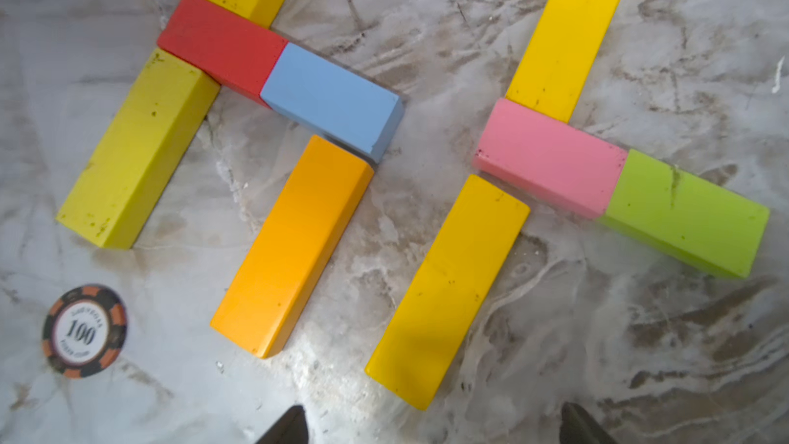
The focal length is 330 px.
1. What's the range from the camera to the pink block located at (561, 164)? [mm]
The depth is 140 mm.
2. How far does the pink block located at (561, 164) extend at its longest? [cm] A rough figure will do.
Approximately 6 cm.
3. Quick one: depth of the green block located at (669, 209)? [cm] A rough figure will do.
14 cm or so.
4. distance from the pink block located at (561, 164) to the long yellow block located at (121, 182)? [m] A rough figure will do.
Looks like 0.20 m.
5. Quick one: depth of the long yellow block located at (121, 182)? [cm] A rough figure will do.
Depth: 15 cm.
